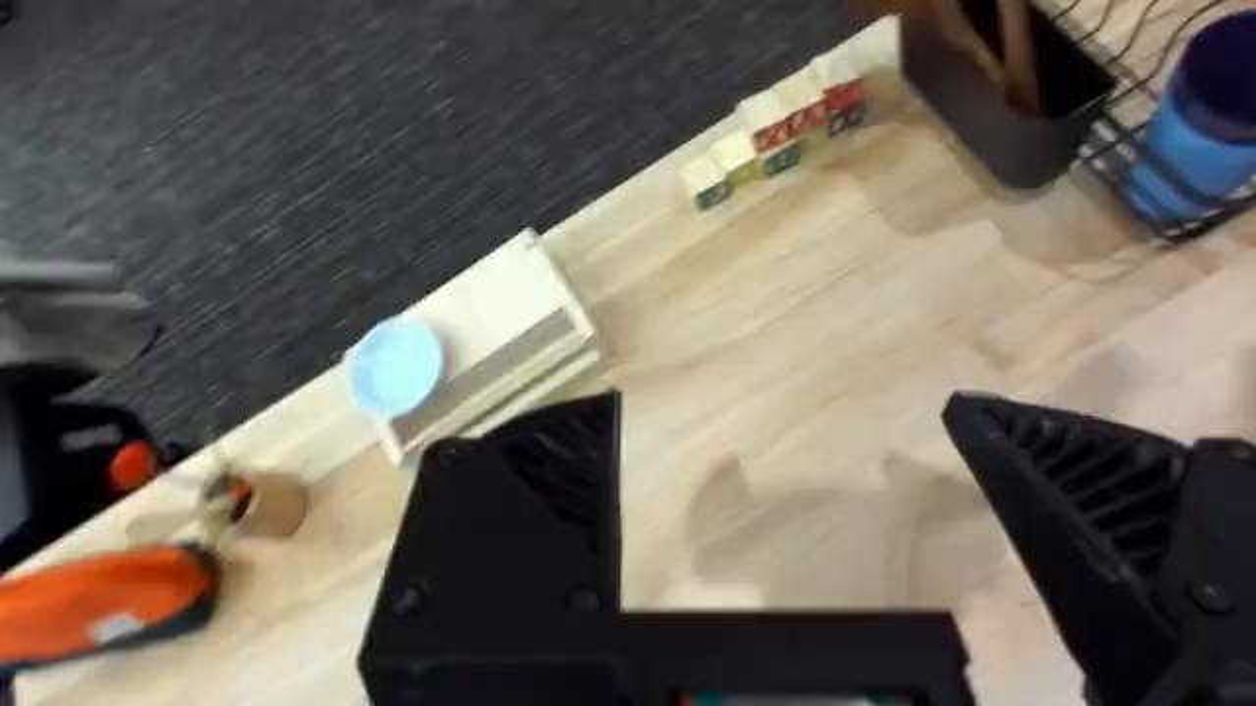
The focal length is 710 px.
How wide does the light blue cup at x=395, y=359 measure (centimetres)? Number only. Answer: 8.0
From the camera, how far is the light blue cup at x=395, y=359 (centimetres)? Number only. Answer: 55.0
